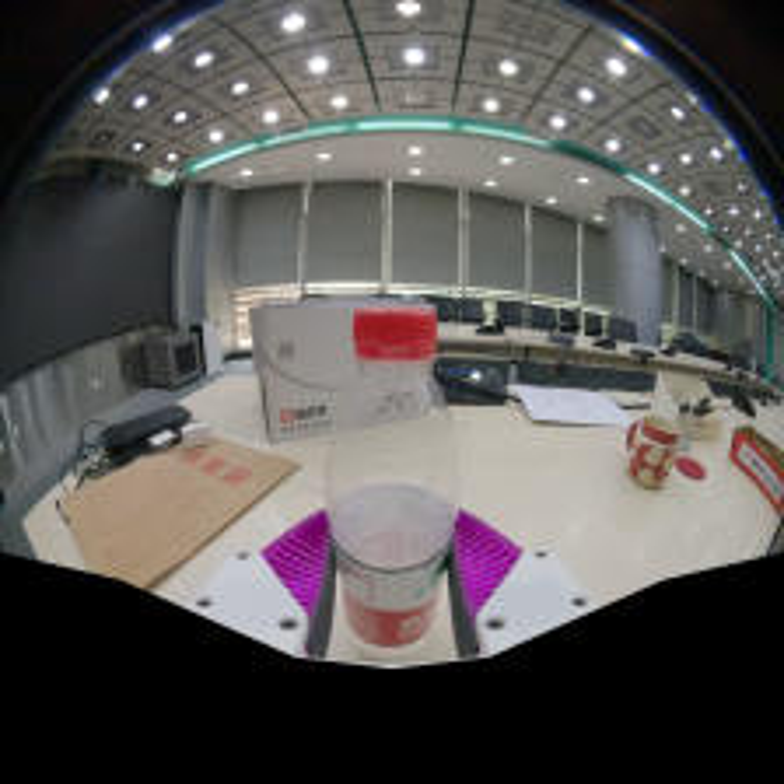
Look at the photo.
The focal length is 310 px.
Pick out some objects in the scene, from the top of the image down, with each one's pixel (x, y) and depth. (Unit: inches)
- black office chair: [442, 306]; 184.3 in
- black office chair: [470, 309]; 192.5 in
- black office chair: [509, 313]; 191.3 in
- black office chair: [540, 316]; 195.8 in
- black office chair: [568, 320]; 200.1 in
- black office chair: [593, 323]; 207.0 in
- black office chair: [617, 330]; 112.2 in
- white cardboard box: [302, 351]; 17.9 in
- white paper sheet: [540, 404]; 25.2 in
- white power adapter: [194, 435]; 16.9 in
- white power adapter: [162, 439]; 16.0 in

